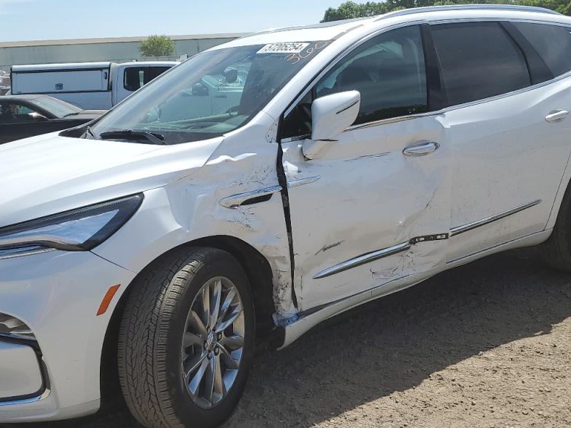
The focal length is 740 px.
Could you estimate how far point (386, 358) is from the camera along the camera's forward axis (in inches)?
159

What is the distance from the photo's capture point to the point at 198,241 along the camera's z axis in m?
3.24

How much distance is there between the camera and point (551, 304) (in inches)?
187

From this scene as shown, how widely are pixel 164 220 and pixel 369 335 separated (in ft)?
5.90

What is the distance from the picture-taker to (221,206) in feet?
10.6

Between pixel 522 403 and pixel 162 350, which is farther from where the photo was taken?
pixel 522 403

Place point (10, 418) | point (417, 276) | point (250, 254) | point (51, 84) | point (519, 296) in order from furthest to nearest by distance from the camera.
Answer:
point (51, 84) → point (519, 296) → point (417, 276) → point (250, 254) → point (10, 418)

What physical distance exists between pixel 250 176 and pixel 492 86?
1.89m

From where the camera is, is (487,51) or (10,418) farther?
(487,51)

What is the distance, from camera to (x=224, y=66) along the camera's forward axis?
4.18 metres

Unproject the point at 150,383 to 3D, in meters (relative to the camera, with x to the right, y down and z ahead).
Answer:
(-0.54, 0.69, 2.96)

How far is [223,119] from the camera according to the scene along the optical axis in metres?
3.61

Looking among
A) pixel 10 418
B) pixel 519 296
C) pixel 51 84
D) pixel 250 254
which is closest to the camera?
pixel 10 418

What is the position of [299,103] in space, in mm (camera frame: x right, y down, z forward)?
(67, -541, 3599)

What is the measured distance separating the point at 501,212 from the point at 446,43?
1.06 m

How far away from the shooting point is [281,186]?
11.3 ft

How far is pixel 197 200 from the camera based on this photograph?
316 centimetres

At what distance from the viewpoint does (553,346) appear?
4115mm

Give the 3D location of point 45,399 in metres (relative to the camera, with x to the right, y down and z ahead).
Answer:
(-0.94, 0.73, 2.87)

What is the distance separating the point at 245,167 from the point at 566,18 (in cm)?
308

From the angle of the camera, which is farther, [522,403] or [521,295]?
[521,295]

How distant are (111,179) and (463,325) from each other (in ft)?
8.00

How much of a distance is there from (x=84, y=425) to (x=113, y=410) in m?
0.27
